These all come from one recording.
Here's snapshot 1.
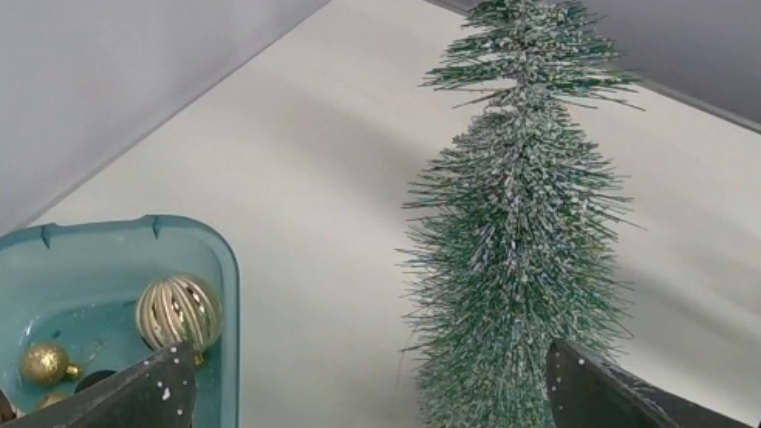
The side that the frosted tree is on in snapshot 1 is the right.
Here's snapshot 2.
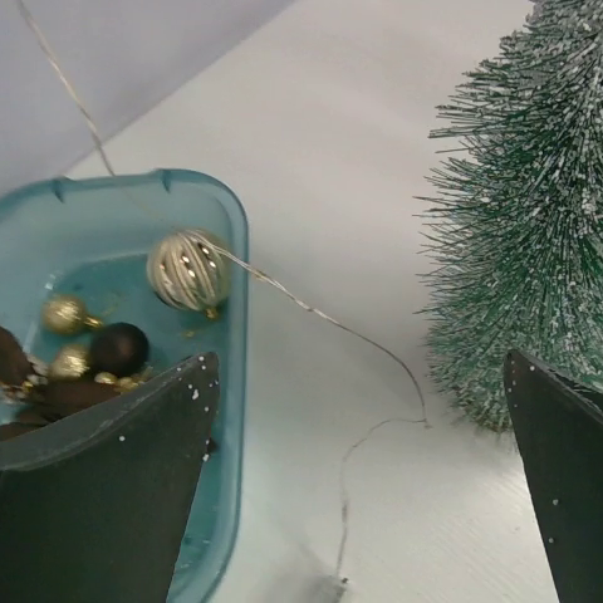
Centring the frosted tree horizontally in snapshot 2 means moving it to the left.
